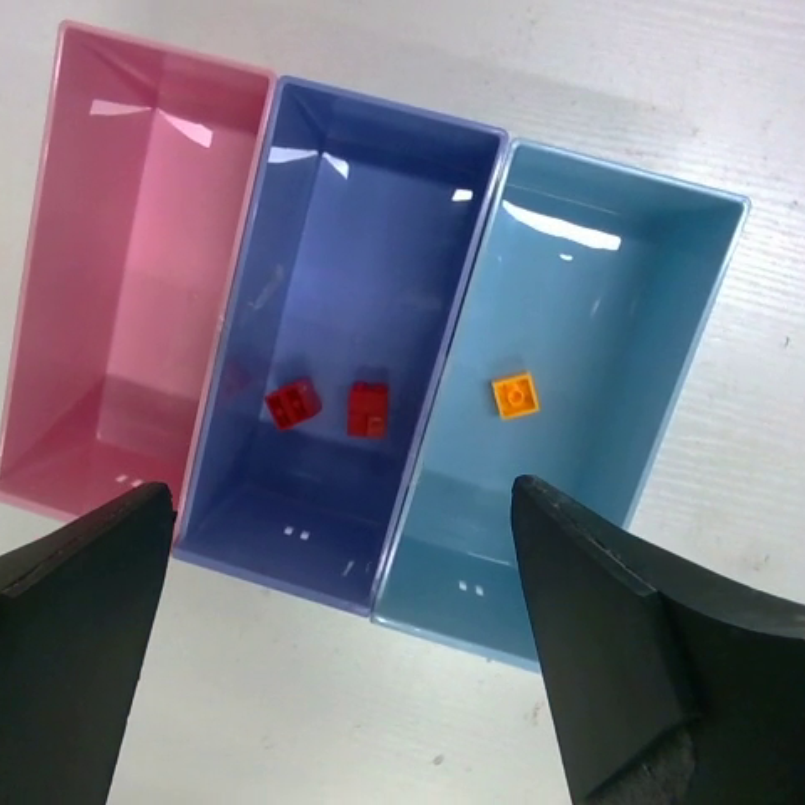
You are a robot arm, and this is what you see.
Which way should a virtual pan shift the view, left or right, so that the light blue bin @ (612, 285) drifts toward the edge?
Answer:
left
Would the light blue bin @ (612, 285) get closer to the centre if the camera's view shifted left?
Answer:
no
